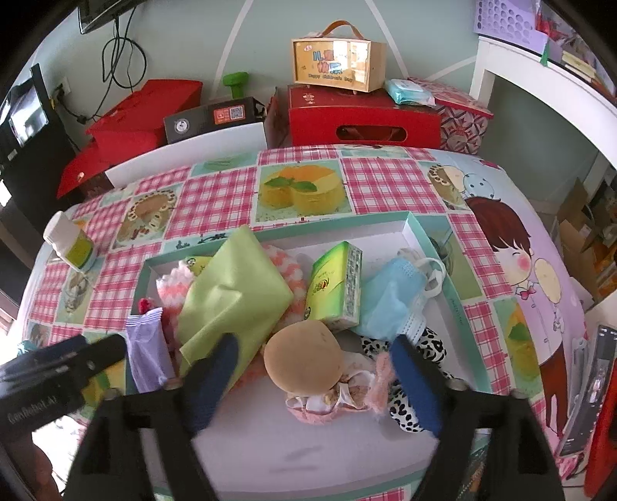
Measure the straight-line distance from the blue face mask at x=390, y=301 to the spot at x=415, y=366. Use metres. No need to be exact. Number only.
0.08
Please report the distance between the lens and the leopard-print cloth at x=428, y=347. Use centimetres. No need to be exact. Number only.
15
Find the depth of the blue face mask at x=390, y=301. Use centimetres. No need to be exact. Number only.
16
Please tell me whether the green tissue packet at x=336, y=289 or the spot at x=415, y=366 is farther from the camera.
green tissue packet at x=336, y=289
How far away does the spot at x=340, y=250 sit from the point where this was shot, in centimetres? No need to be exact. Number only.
18
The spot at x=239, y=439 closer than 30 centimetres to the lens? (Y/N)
Y
